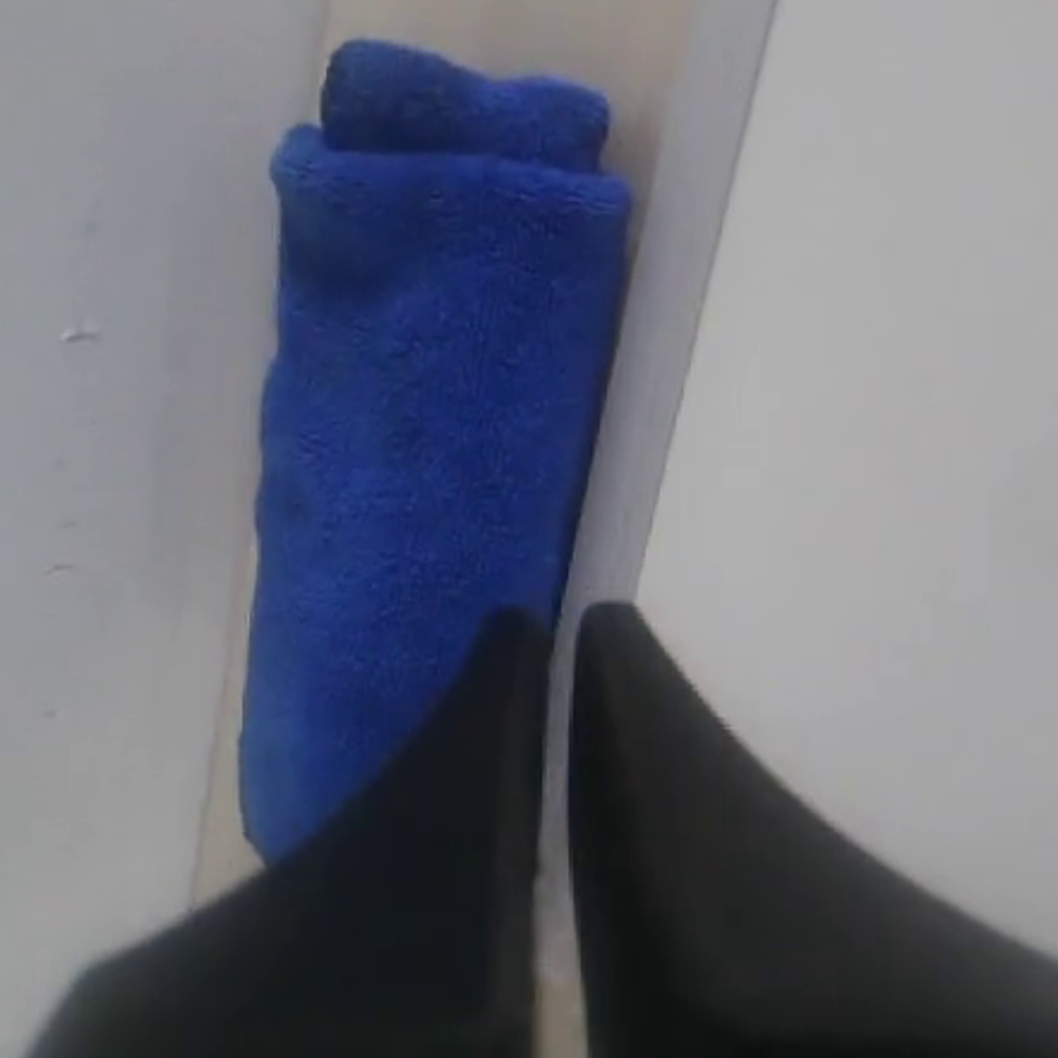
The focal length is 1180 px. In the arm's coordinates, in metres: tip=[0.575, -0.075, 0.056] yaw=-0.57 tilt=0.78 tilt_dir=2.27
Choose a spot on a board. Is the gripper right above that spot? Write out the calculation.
Board: pixel (1001, 392)
Spot straight below the gripper: (942, 589)
Offset right in the image: about 0.007 m
Offset up in the image: about 0.030 m
Image right, in the arm's axes = (cos(yaw), sin(yaw)) = (cos(-0.57), sin(-0.57)) = (0.842, -0.540)
Image up, in the arm's axes = (-sin(yaw), cos(yaw)) = (0.540, 0.842)
Move = offset right * image right + offset up * image up = 0.007 * (0.842, -0.540) + 0.030 * (0.540, 0.842) = (0.022, 0.021) m
New position = tip + move = (0.575, -0.075) + (0.022, 0.021) = (0.597, -0.054) m
Length of the move = sqrt(0.022^2 + 0.021^2) = 0.030 m
Lined up (within 0.02 m)? 0.030 >= 0.02, so no
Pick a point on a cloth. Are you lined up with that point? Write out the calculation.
Cloth: pixel (430, 392)
Spot straight below the gripper: (942, 589)
Offset right in the image: about -0.082 m
Offset up in the image: about 0.026 m
Image right, in the arm's axes = (cos(yaw), sin(yaw)) = (cos(-0.57), sin(-0.57)) = (0.842, -0.540)
Image up, in the arm's axes = (-sin(yaw), cos(yaw)) = (0.540, 0.842)
Move = offset right * image right + offset up * image up = -0.082 * (0.842, -0.540) + 0.026 * (0.540, 0.842) = (-0.055, 0.066) m
New position = tip + move = (0.575, -0.075) + (-0.055, 0.066) = (0.520, -0.009) m
Length of the move = sqrt((-0.055)^2 + 0.066^2) = 0.086 m
Lined up (within 0.02 m)? 0.086 >= 0.02, so no
